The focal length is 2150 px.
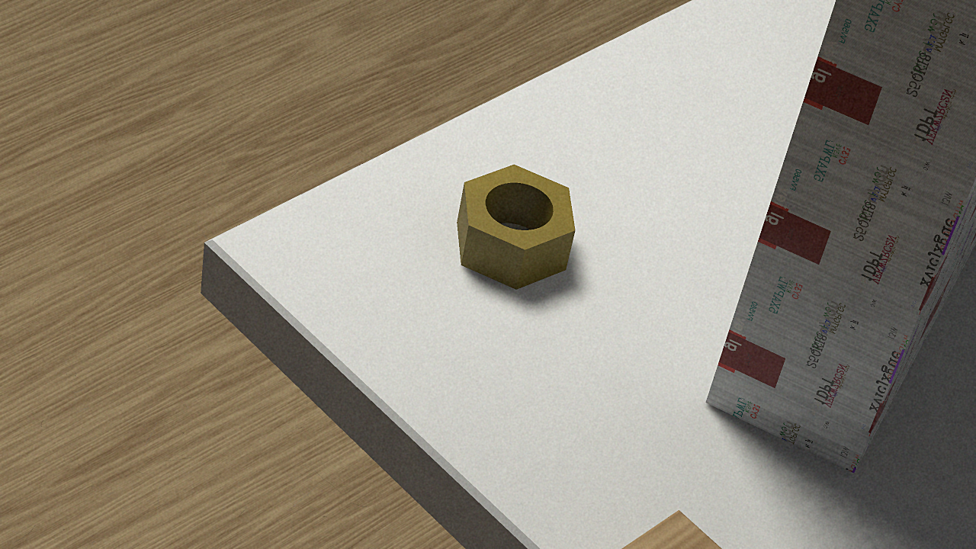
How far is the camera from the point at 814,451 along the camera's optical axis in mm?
730

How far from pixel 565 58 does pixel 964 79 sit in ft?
4.404

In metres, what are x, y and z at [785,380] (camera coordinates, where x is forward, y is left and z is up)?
(0.716, -0.099, -0.035)

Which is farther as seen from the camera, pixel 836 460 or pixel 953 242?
pixel 836 460

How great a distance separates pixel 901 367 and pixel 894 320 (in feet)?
0.122

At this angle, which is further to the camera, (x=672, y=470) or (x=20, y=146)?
(x=20, y=146)

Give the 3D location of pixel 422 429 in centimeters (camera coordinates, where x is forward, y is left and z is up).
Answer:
(71.5, 2.2, -5.2)

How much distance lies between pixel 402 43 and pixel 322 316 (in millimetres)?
1205

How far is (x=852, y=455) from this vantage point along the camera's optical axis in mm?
723

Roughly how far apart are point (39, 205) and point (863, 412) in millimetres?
1123

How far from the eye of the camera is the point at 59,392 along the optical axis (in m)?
1.584

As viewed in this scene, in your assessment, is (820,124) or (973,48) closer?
(973,48)

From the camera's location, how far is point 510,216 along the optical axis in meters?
0.789

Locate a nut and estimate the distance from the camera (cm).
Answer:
(508, 245), 75.5 cm

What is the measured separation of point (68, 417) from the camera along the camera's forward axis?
1.568 meters

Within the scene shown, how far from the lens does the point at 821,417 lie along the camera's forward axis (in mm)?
719

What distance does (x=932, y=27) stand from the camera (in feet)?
1.995

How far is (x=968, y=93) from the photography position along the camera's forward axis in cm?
61.6
